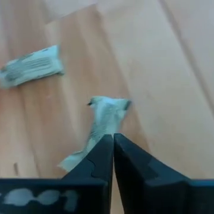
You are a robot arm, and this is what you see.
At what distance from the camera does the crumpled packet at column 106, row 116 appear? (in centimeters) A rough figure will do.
About 13 cm.
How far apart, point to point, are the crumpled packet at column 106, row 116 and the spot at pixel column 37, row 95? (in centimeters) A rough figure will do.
About 6 cm apart.
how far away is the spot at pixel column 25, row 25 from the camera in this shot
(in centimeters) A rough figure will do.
It's about 16 cm away.
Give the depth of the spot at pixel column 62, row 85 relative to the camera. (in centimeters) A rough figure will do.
It's 14 cm away.
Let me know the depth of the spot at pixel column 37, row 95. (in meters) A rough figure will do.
It's 0.14 m away.
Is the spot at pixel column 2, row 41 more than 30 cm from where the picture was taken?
No.
